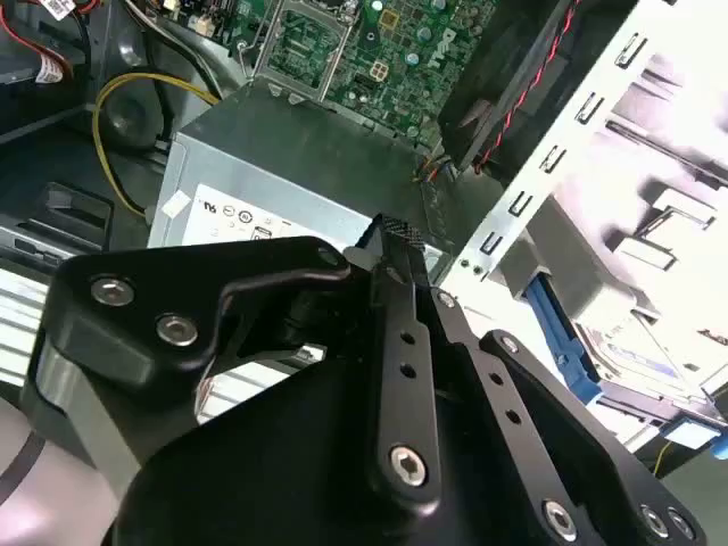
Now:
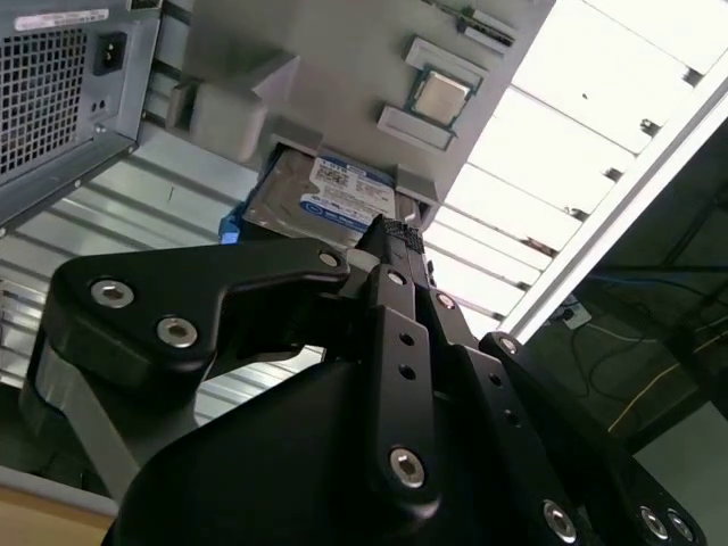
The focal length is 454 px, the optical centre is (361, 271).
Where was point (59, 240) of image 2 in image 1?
hidden
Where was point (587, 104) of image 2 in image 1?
out of view
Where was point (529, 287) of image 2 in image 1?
[698, 368]
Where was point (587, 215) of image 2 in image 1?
out of view
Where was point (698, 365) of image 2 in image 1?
out of view
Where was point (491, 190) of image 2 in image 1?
[687, 295]
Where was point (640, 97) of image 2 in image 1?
out of view
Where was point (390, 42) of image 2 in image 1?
[637, 187]
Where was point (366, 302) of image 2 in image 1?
on the gripper
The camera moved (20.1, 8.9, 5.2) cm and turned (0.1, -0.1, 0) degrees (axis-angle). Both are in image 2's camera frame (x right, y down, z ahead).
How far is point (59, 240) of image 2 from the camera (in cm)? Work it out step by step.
In image 1: hidden, so can't triangulate
Depth by eye ≈ 41.0 cm
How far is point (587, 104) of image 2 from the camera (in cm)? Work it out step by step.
In image 1: out of view, so can't triangulate
Depth by eye ≈ 32.8 cm
